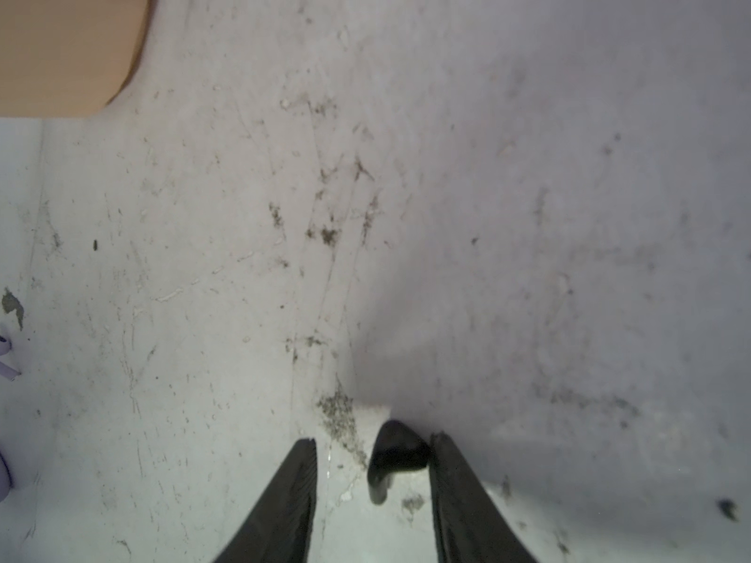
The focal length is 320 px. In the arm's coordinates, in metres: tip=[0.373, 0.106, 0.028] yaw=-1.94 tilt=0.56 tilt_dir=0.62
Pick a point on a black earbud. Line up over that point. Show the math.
Black earbud: pixel (401, 452)
Where the gripper would land: (379, 434)
Error right in the picture ≈ 0.009 m
Error up in the picture ≈ -0.003 m
Picture right, in the arm's axes = (cos(yaw), sin(yaw)) = (cos(-1.94), sin(-1.94)) = (-0.361, -0.933)
Picture up, in the arm's axes = (-sin(yaw), cos(yaw)) = (0.933, -0.361)
Move = error right · picture right + error up · picture up = 0.009 · (-0.361, -0.933) + (-0.003) · (0.933, -0.361) = (-0.006, -0.007) m
Goal = tip + move = (0.373, 0.106) + (-0.006, -0.007) = (0.367, 0.099) m
Distance to move = √((-0.006)² + (-0.007)²) = 0.009 m
Lined up already (within 0.02 m)? 0.009 < 0.02, so yes
